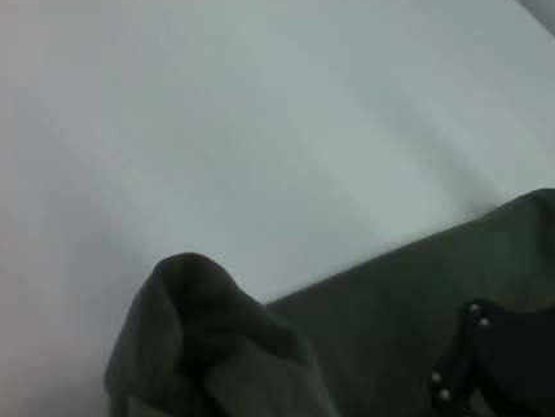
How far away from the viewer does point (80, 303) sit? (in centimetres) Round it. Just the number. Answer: 35
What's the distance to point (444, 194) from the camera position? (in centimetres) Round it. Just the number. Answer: 56
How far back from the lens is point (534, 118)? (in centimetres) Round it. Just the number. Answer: 73
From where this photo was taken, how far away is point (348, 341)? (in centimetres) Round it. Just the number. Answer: 41
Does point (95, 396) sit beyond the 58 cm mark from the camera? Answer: No.
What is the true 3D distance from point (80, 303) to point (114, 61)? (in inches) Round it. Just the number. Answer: 7
